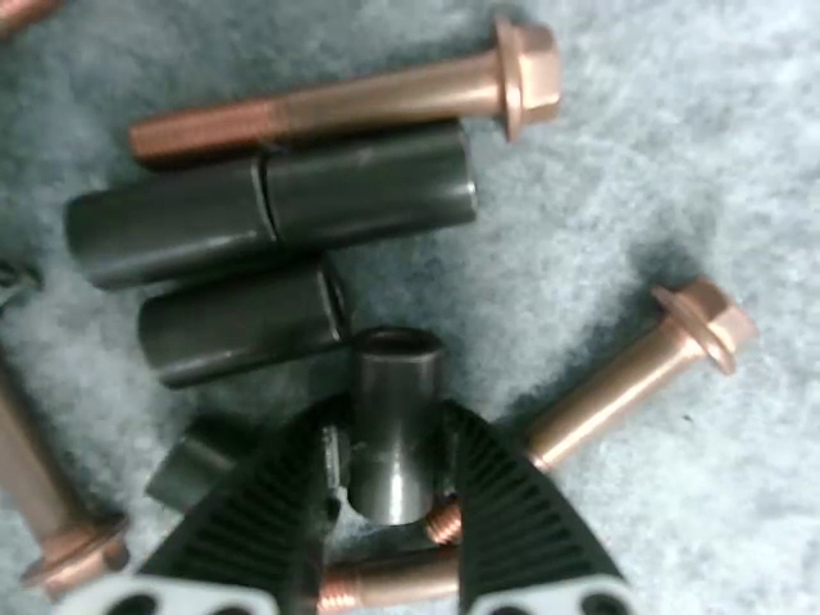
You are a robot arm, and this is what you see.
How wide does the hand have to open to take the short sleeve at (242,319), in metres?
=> 0.016 m
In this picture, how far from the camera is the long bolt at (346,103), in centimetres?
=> 9.4 cm
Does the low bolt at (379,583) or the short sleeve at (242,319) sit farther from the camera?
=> The low bolt
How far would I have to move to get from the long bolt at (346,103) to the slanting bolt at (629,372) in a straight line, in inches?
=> 2.7 in
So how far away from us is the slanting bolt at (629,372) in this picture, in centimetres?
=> 10.5 cm
